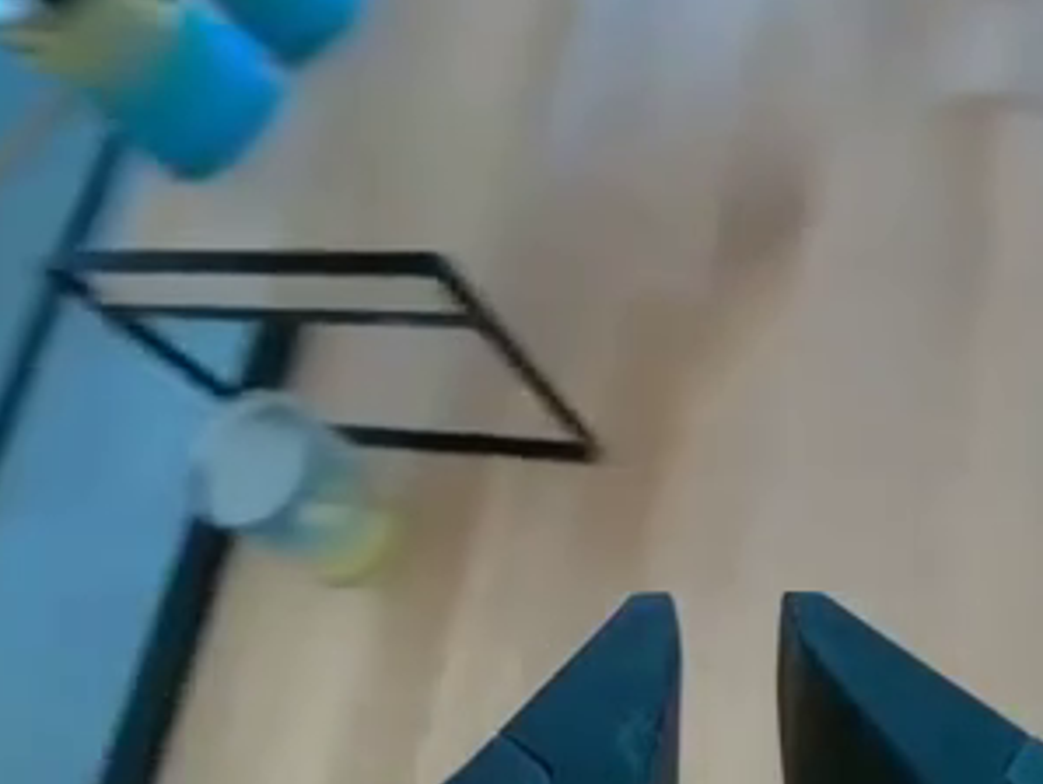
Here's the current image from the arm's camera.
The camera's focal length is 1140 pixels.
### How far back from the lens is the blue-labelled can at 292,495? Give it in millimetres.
507 millimetres

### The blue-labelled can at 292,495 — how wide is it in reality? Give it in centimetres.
6.1 centimetres

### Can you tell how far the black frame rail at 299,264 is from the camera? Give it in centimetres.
44.3 centimetres

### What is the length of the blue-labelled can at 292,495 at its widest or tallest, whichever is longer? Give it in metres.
0.102 metres

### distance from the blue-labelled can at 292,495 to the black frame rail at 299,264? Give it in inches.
4.5 inches

